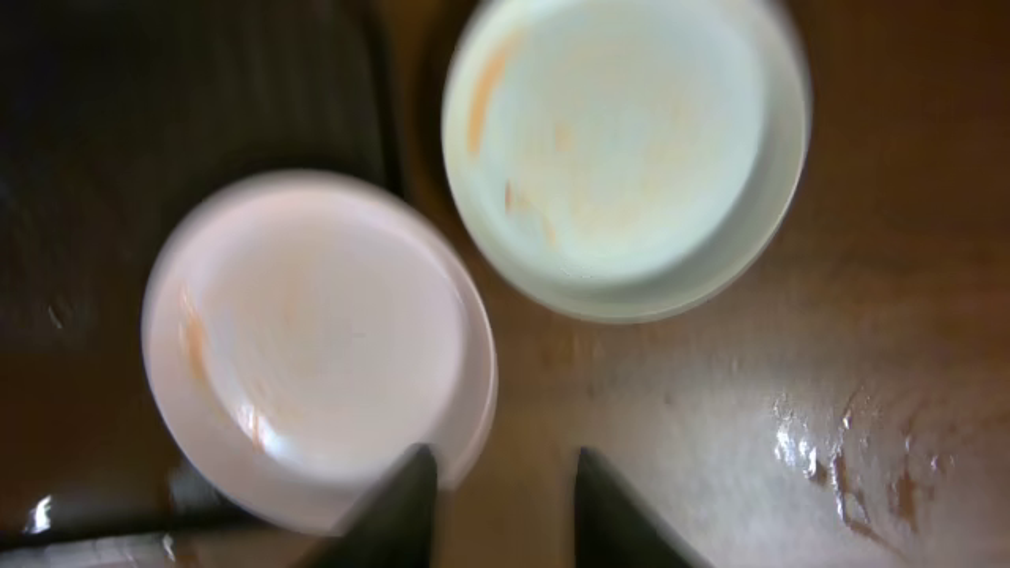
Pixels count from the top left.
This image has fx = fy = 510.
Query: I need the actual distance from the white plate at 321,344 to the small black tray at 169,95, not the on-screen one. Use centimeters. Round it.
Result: about 16 centimeters
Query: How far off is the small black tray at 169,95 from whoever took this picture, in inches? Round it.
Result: about 11 inches
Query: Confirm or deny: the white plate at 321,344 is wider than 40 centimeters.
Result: no
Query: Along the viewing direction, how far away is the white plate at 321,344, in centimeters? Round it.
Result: about 29 centimeters
